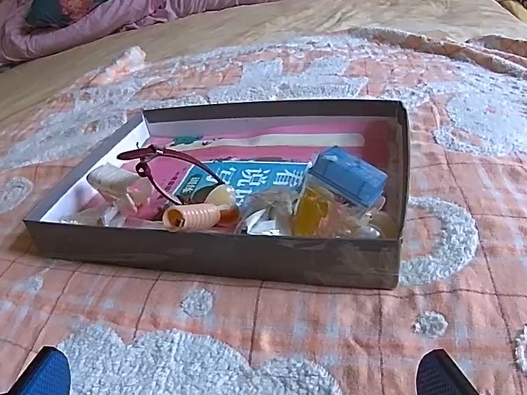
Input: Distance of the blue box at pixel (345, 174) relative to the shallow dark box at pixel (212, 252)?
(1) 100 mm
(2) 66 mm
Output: 1
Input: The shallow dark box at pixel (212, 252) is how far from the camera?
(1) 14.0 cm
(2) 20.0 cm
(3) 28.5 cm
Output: 3
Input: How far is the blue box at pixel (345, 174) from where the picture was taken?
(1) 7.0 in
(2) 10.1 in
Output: 2
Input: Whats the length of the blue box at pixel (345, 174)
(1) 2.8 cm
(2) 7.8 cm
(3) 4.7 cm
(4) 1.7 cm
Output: 3
